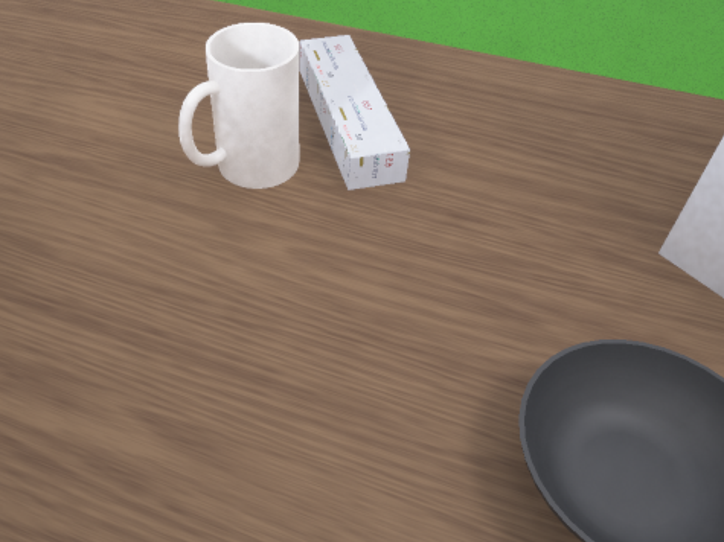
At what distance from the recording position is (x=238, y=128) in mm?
531

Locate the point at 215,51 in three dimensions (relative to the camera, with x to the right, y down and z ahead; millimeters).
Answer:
(-116, -174, 529)

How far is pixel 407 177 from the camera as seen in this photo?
598 millimetres

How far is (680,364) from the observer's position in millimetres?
441

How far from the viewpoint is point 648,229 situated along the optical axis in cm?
57.4

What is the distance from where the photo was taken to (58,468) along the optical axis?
402 millimetres

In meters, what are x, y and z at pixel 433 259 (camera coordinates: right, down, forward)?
(0.054, -0.009, 0.536)

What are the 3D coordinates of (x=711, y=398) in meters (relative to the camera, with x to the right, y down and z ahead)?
(0.208, 0.076, 0.436)

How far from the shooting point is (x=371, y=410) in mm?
445

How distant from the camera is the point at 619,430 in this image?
0.445m

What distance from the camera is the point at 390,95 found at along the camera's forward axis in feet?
2.227

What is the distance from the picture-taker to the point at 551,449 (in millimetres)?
426
